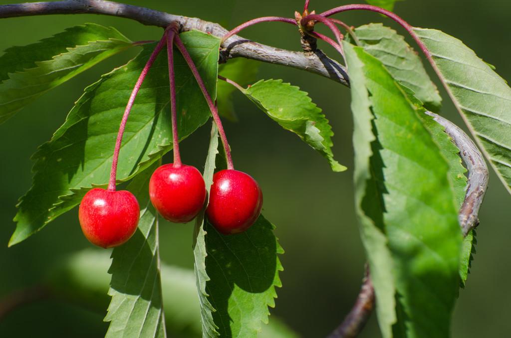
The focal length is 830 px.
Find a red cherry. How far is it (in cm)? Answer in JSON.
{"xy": [233, 202], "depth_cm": 22.7}
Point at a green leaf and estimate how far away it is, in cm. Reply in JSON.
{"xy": [102, 124], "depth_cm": 24.6}
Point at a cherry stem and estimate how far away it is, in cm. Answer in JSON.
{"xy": [128, 110], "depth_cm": 23.9}
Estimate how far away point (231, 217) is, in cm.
22.8
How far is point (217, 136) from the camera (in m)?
0.24
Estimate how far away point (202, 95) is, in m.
0.25
